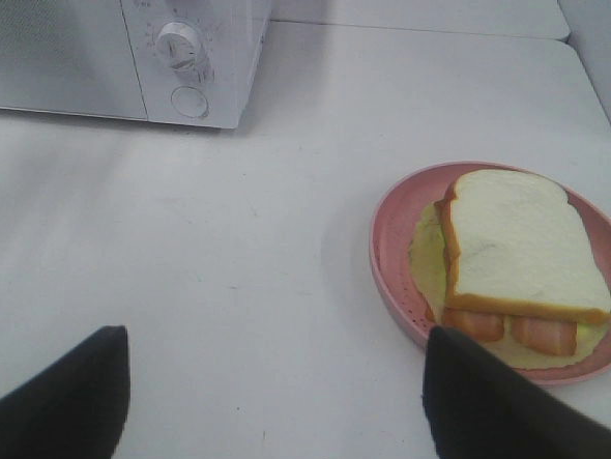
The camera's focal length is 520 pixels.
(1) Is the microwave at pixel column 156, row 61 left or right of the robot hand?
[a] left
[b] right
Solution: a
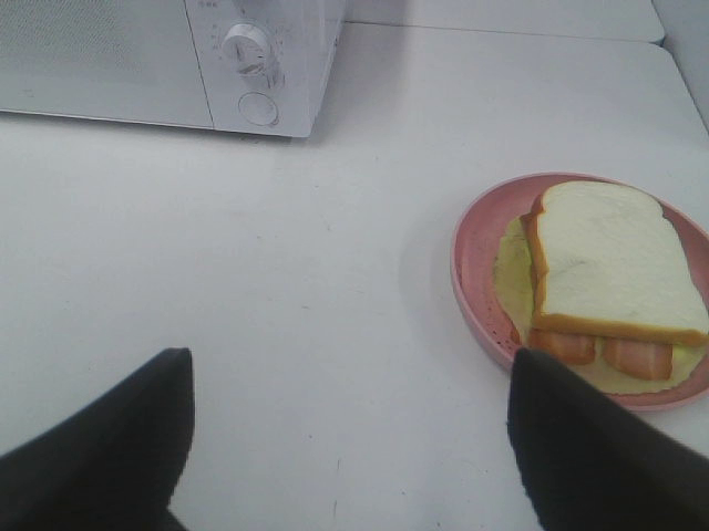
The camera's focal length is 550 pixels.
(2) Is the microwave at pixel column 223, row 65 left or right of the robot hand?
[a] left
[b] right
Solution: a
